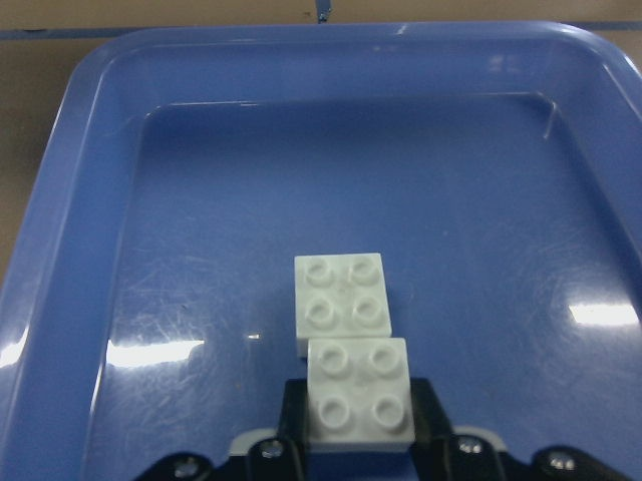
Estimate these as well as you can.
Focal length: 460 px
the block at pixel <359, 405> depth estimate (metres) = 0.14
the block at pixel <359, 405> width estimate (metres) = 0.03
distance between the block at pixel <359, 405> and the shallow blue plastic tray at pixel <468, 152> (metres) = 0.14
